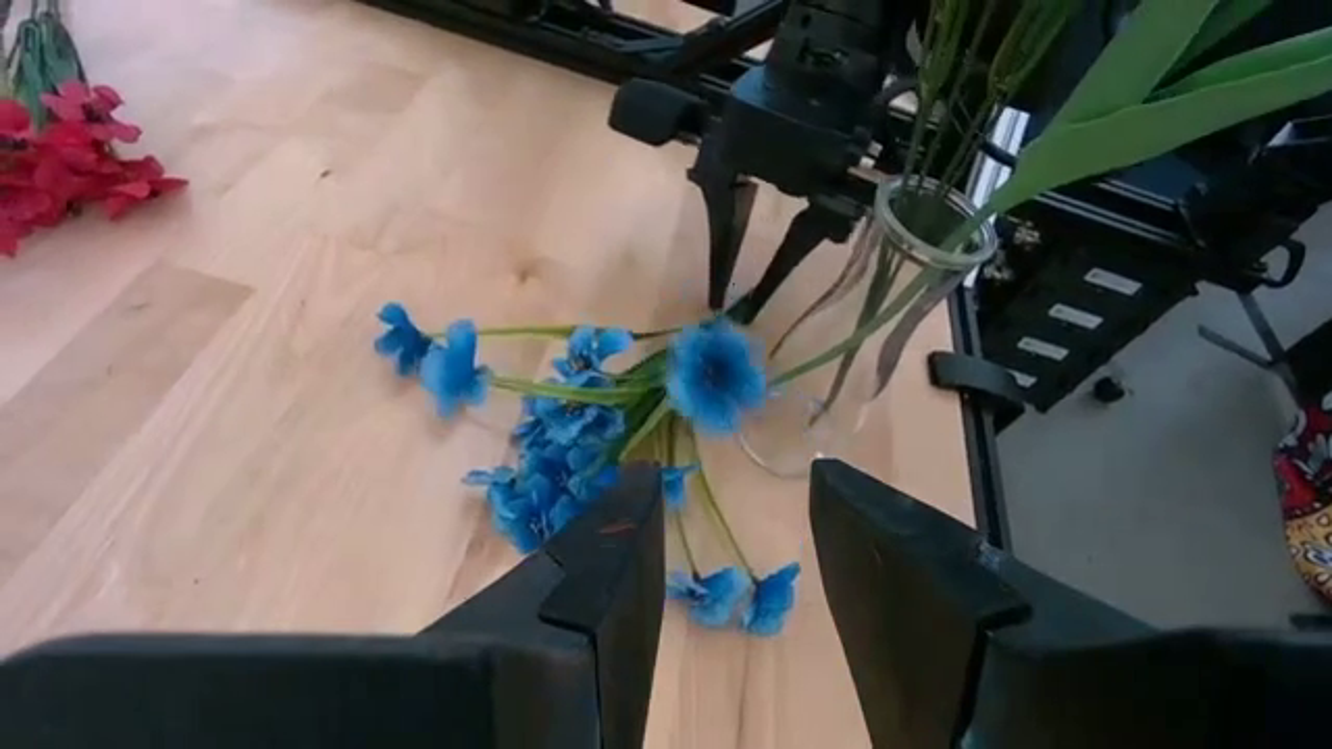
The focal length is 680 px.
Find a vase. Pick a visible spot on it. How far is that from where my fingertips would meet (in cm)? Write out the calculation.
Where the fingertips would meet: at (734, 499), depth ≈ 11.0 cm
Vase: at (900, 277), depth ≈ 24.8 cm
Forward = object depth - fingertip depth = 24.8 - 11.0 = 13.8 cm
Right of the fingertips ≈ 7.4 cm
Down from the fingertips ≈ -5.7 cm
Total distance = √(forward² + right² + down²) = √(13.8² + 7.4² + (-5.7)²) = 16.7 cm
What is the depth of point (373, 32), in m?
0.486
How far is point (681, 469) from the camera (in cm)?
31.4
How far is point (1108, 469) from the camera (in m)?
1.739
